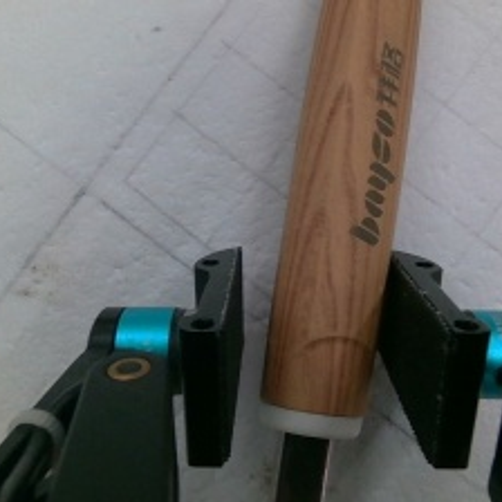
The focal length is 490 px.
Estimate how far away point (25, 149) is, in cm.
11.0
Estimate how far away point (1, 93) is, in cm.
11.1
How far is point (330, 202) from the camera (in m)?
0.089
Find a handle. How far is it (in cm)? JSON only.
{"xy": [341, 214], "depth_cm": 8.9}
